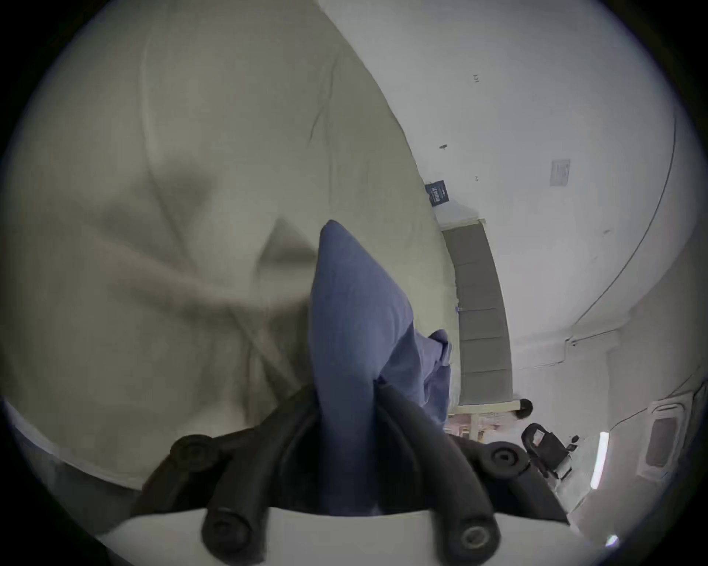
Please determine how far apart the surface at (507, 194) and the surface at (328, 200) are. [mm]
1470 millimetres
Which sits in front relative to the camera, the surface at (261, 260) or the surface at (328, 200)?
the surface at (261, 260)
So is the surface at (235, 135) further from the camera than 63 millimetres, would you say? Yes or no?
yes
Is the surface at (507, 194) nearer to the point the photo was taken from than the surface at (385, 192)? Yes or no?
no
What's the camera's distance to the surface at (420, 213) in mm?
650 millimetres
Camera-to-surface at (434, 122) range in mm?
806 millimetres
